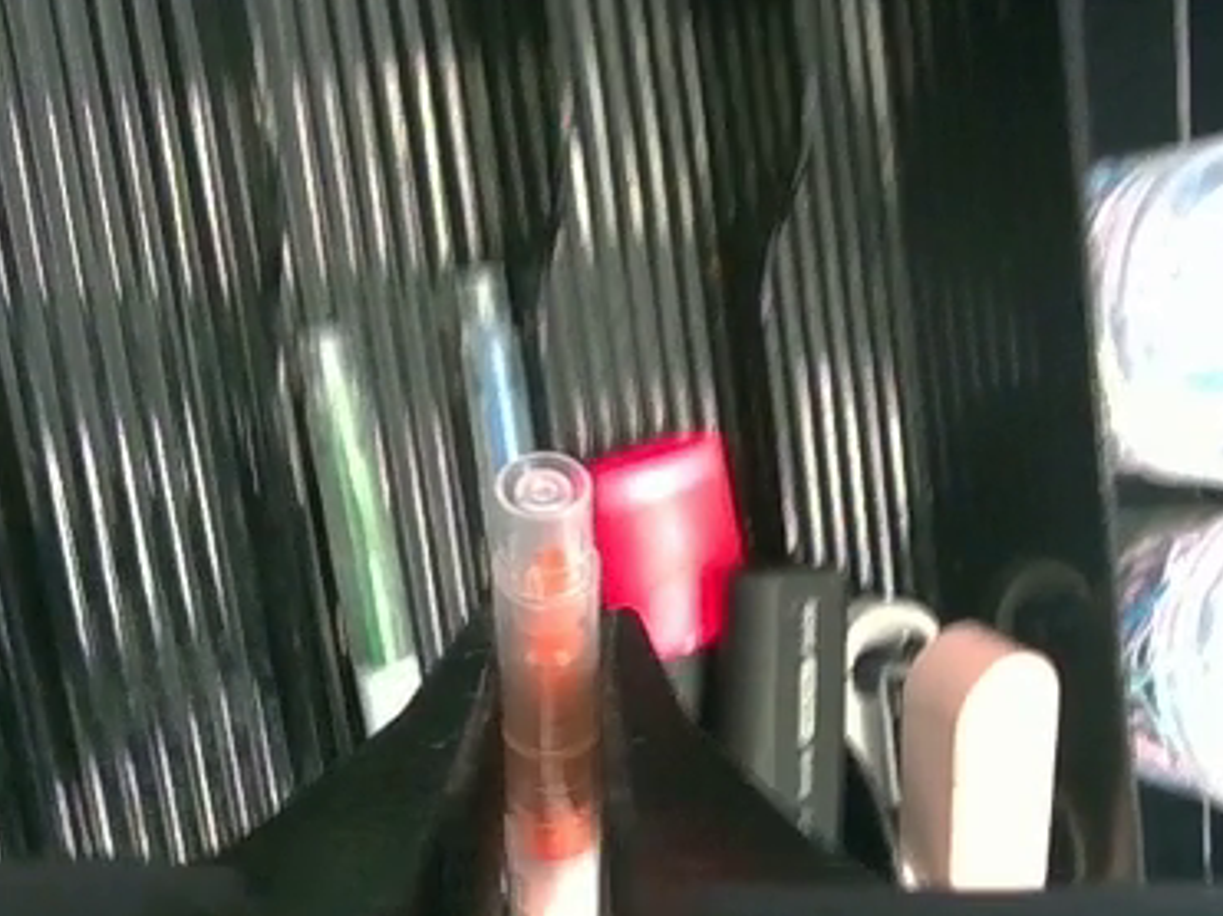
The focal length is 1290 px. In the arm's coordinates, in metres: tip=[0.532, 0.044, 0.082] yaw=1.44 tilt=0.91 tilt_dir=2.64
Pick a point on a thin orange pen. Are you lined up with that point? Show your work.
Thin orange pen: at (542, 535)
Where the gripper would land if lowered straight down: (396, 643)
Error right in the picture ≈ -0.010 m (measured parallel to the ground, though from here the point appears right of the landing spot)
Error up in the picture ≈ 0.021 m
Picture right, in the arm's axes = (cos(yaw), sin(yaw)) = (cos(1.44), sin(1.44)) = (0.130, 0.991)
Picture up, in the arm's axes = (-sin(yaw), cos(yaw)) = (-0.991, 0.130)
Move = error right * picture right + error up * picture up = -0.010 * (0.130, 0.991) + 0.021 * (-0.991, 0.130) = (-0.022, -0.007) m
New position = tip + move = (0.532, 0.044) + (-0.022, -0.007) = (0.510, 0.037) m
Distance to move = sqrt((-0.022)^2 + (-0.007)^2) = 0.023 m
Lined up (within 0.02 m)? 0.023 >= 0.02, so no
